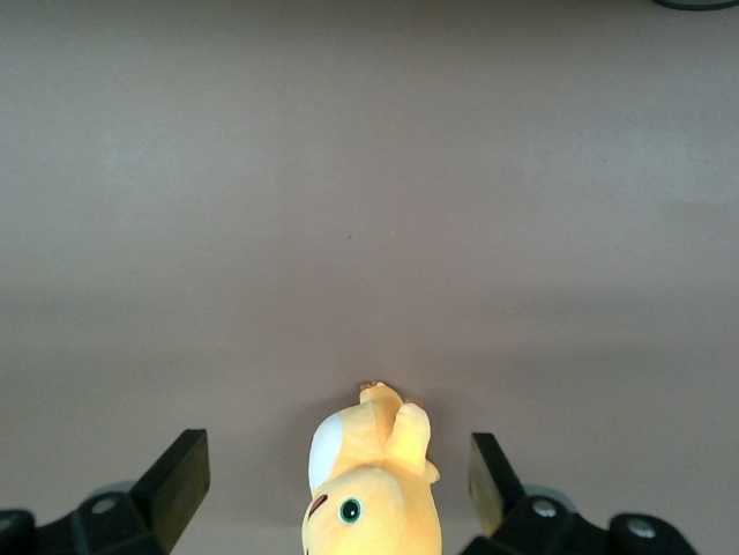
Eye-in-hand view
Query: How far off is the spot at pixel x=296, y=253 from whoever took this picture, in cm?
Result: ~54.1 centimetres
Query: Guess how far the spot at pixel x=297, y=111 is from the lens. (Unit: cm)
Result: ~52.2 centimetres
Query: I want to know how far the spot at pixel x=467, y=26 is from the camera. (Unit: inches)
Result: ~20.1 inches
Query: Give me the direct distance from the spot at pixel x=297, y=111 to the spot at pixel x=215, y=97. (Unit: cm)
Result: ~9.4 centimetres
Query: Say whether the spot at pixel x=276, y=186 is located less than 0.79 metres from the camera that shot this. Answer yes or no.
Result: yes
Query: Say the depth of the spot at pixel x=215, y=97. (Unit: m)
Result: ~0.522 metres
